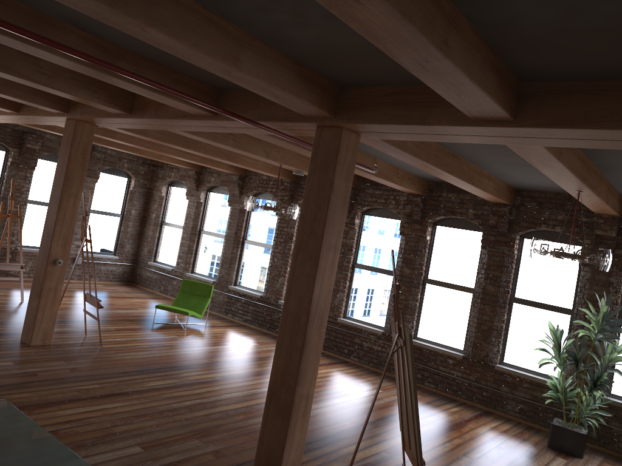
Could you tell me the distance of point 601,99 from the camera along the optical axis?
3264 millimetres

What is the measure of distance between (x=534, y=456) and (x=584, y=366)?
1.30 metres

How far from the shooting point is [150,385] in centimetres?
646

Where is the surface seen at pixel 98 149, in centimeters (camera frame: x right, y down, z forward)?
(-502, -138, 1268)

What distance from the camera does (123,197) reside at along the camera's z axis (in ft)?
44.6

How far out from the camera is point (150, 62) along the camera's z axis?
4702 millimetres

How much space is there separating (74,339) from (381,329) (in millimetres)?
4999

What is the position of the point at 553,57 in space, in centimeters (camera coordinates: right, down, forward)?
(139, -86, 307)

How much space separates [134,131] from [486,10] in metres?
6.35

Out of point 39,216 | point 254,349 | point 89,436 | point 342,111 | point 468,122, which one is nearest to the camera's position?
point 468,122

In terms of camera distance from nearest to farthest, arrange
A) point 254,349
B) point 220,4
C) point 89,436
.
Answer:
1. point 220,4
2. point 89,436
3. point 254,349

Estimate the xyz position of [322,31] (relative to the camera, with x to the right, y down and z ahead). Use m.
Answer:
(0.07, -1.09, 3.32)

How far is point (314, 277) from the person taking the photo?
4501 mm

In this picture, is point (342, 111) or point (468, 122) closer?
point (468, 122)

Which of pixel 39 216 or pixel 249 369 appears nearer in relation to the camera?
pixel 249 369

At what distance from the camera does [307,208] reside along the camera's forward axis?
15.3 ft

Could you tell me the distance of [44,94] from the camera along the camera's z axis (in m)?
6.89

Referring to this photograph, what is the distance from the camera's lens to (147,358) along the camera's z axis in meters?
7.57

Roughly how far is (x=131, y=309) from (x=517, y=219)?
743cm

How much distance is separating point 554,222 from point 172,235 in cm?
896

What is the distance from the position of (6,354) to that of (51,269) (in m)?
1.17

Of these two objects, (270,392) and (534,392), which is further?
(534,392)

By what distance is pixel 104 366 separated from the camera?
270 inches
